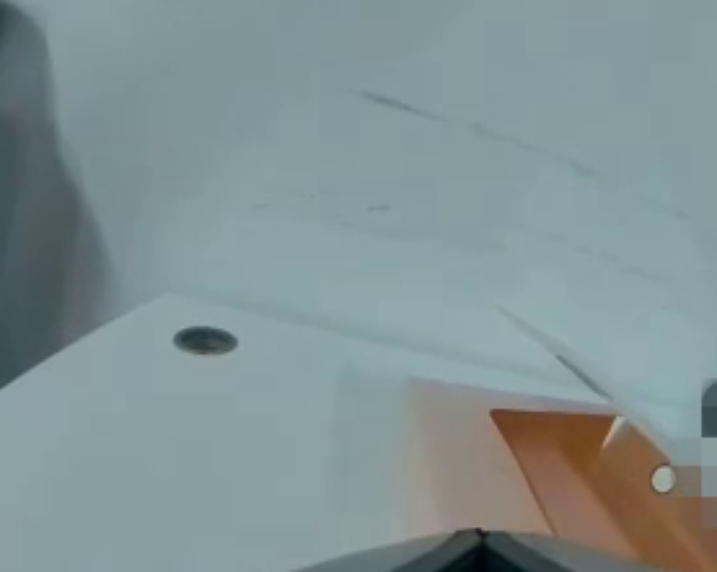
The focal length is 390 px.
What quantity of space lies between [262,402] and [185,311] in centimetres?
21.2

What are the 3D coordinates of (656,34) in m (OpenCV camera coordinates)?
(0.388, -0.386, 0.413)

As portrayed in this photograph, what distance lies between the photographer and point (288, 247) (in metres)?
0.54

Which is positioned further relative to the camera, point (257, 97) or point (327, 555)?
point (257, 97)

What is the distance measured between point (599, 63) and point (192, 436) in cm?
63.0

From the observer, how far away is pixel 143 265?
1.869 ft

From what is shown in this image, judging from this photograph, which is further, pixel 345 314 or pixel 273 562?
pixel 345 314

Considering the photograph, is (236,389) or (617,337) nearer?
(236,389)

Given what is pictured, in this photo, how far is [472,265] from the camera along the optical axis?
520 mm

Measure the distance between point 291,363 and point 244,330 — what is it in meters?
0.09

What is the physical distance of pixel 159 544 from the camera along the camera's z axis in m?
0.20

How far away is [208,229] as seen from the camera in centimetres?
54.9

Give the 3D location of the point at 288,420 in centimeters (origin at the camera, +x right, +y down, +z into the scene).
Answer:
(-6.5, 11.6, 34.2)

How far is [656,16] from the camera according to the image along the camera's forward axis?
406 millimetres

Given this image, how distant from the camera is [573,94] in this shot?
0.45 metres

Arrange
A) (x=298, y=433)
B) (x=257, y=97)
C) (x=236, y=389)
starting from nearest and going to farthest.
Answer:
1. (x=298, y=433)
2. (x=236, y=389)
3. (x=257, y=97)

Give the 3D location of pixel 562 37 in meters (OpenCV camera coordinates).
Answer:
(0.246, -0.345, 0.438)

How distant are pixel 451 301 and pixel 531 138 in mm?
249

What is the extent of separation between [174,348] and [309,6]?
43.4 cm

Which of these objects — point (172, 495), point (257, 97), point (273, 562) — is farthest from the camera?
point (257, 97)

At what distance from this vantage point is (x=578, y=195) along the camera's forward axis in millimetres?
481

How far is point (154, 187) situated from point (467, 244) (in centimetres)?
43.4

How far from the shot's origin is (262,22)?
0.48 metres
